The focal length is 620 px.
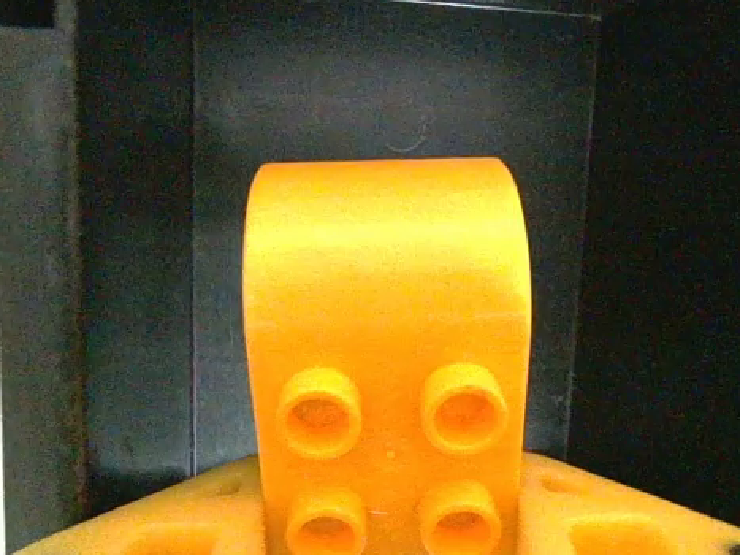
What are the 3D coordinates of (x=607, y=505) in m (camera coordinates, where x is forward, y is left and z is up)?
(0.073, -0.028, -0.027)

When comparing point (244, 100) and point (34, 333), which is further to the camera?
point (244, 100)

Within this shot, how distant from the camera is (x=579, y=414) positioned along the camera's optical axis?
15.7 cm

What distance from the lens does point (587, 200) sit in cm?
15.1

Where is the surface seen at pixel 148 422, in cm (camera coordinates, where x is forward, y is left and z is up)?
(11.2, 4.0, -2.6)

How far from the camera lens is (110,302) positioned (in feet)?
0.292

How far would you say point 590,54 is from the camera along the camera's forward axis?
0.474 feet

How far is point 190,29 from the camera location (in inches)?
5.21

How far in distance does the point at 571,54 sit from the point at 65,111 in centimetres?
11.5

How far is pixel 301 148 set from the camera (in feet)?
0.462

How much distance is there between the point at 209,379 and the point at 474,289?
99 millimetres

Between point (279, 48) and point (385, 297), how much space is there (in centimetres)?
9.3

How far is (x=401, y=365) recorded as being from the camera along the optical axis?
0.066m

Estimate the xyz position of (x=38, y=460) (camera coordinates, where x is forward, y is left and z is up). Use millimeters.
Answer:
(79, 42, -23)

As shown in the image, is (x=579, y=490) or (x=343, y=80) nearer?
(x=579, y=490)

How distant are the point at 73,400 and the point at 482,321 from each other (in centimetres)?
5.3

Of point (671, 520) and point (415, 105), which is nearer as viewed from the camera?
point (671, 520)

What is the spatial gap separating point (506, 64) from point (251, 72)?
59 mm

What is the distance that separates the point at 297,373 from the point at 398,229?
0.019 meters

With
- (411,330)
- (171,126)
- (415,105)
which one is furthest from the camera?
(415,105)

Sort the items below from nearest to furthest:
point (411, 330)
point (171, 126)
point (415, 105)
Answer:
point (411, 330), point (171, 126), point (415, 105)

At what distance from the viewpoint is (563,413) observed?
0.160m

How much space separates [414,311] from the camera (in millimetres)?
65
